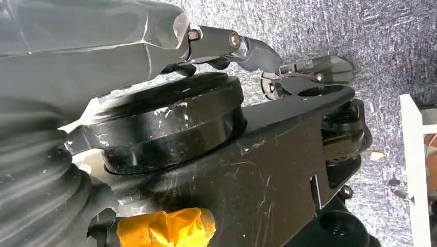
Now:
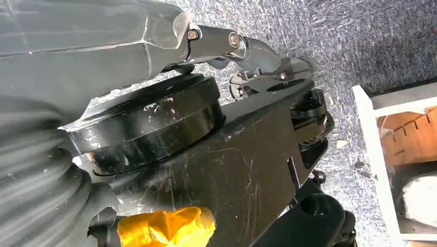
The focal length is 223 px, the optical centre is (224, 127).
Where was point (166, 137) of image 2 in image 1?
[176, 144]
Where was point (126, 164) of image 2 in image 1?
[134, 166]
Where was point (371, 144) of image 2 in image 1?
[412, 162]
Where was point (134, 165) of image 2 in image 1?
[141, 169]
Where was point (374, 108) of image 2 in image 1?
[423, 123]
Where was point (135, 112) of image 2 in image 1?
[145, 115]
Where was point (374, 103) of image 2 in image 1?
[424, 118]
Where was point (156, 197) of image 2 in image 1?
[158, 207]
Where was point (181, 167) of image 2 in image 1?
[189, 178]
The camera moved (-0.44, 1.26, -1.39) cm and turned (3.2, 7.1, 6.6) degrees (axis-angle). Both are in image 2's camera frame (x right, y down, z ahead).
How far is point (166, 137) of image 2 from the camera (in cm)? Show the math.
Match in image 1: (176, 144)
Lens distortion: small
With the camera's turn undone = (176, 144) rotated by (-3.2, -7.1, -6.6) degrees = (149, 165)
Disparity in y = 165 - 137 = 28 px
Pixels from centre = 165 - 127 = 38 px
Depth = (focal length · move down - pixels from centre · move ahead) / disparity = (223 · 1.26 - 38 · (-1.39)) / 28 = (280.98 - (-52.82)) / 28 = 333.8 / 28 = 11.9 cm
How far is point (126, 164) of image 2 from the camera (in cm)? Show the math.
Match in image 1: (134, 166)
Lens distortion: small
With the camera's turn undone = (134, 166) rotated by (-3.2, -7.1, -6.6) degrees = (105, 194)
Disparity in y = 194 - 164 = 30 px
Pixels from centre = 194 - 127 = 67 px
Depth = (focal length · move down - pixels from centre · move ahead) / disparity = (223 · 1.26 - 67 · (-1.39)) / 30 = (280.98 - (-93.13)) / 30 = 374.11 / 30 = 12.5 cm
